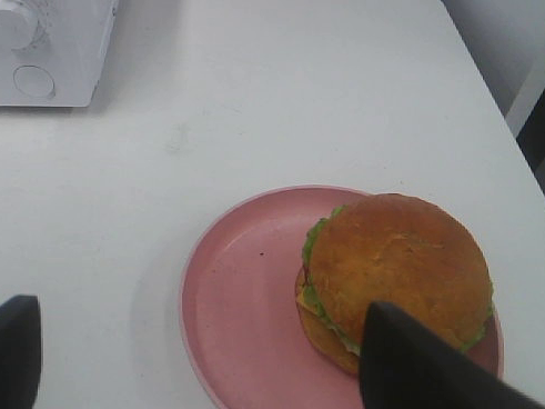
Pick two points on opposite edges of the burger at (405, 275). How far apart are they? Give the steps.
Physical size ≈ 11.1 cm
Endpoints: (296, 299), (484, 259)
Apparent size = sqrt((484 - 296)^2 + (299 - 259)^2) = 192 px
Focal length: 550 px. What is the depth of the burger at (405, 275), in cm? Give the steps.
Distance = focal length * physical size / apparent size = 550 * 11.1 / 192 = 31.8 cm
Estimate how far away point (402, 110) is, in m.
0.54
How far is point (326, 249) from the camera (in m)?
0.33
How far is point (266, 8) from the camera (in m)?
0.67
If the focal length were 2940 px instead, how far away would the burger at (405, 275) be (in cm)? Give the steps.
Distance = focal length * physical size / apparent size = 2940 * 11.1 / 192 = 170.0 cm
